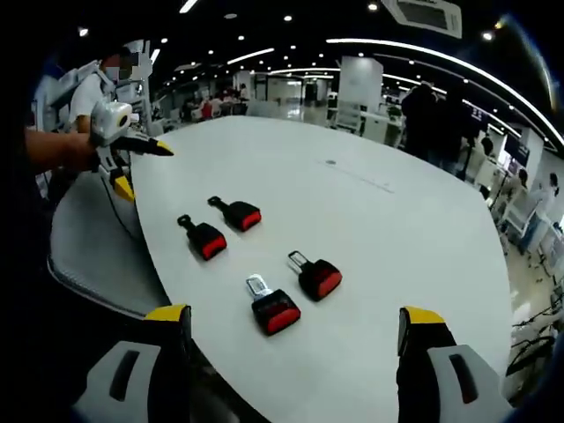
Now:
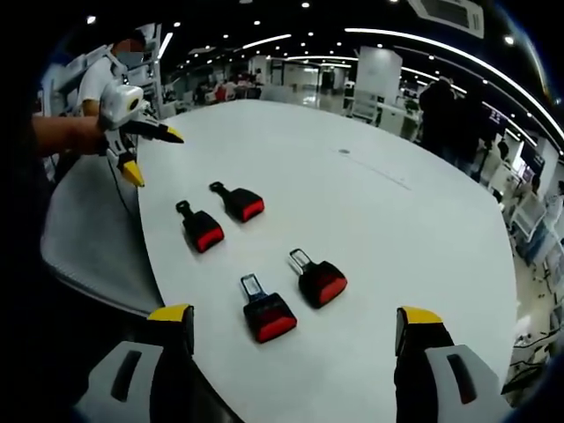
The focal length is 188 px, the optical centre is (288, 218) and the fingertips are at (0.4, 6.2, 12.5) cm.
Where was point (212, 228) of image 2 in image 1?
[215, 238]
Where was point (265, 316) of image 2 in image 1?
[272, 311]
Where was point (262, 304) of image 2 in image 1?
[269, 301]
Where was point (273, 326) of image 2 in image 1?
[280, 318]
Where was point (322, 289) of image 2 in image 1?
[319, 284]
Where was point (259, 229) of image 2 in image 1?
[258, 237]
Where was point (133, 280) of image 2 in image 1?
[138, 287]
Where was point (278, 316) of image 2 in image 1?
[284, 309]
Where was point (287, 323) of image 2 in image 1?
[293, 315]
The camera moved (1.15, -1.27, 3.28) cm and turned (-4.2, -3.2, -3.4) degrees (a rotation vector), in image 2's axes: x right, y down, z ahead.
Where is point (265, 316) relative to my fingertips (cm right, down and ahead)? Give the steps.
In image 1: (272, 311)
Lens distortion: too large to triangulate
Depth by eye ≈ 18.4 cm
Right of the camera ≈ -2.5 cm
Down from the camera ≈ 10.7 cm
Offset = (right, down, depth) - fingertips = (-2.5, 10.7, 18.4) - (0.4, 6.2, 12.5) = (-2.9, 4.5, 5.9) cm
Would the fingertips close on that exact spot? no
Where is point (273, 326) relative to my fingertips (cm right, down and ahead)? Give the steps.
In image 1: (280, 318)
Lens distortion: too large to triangulate
Depth by eye ≈ 17.8 cm
Right of the camera ≈ -1.6 cm
Down from the camera ≈ 11.6 cm
Offset = (right, down, depth) - fingertips = (-1.6, 11.6, 17.8) - (0.4, 6.2, 12.5) = (-2.0, 5.4, 5.3) cm
Would the fingertips close on that exact spot? no
